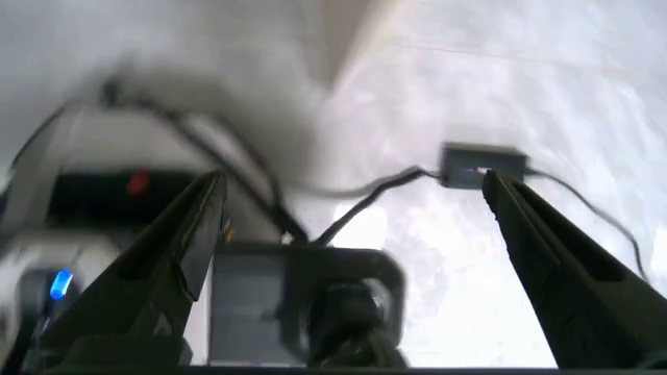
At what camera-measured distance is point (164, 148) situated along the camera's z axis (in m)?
0.574

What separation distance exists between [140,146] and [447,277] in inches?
30.65

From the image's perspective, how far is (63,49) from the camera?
2.505 feet

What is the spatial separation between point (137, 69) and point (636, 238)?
1363 mm

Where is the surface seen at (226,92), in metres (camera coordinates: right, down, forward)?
(-0.245, -0.221, 0.796)

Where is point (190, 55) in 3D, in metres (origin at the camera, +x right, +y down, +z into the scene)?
(-0.325, -0.301, 0.780)

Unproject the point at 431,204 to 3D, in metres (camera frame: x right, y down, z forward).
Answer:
(0.255, 0.046, 0.866)

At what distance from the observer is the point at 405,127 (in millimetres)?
829

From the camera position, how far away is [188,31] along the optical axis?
773mm

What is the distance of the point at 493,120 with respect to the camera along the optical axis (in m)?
0.843

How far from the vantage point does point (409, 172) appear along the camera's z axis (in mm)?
847

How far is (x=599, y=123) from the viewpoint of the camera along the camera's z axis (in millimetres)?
866

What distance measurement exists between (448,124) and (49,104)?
938mm

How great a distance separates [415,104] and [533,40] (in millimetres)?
335

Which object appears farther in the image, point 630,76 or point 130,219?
point 630,76

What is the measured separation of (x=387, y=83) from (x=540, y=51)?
1.294 ft

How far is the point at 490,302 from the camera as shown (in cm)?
92.2

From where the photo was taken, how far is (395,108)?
0.822 m

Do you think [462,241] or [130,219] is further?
[462,241]

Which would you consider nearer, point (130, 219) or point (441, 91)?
point (130, 219)

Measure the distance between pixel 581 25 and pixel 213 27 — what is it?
0.890 metres
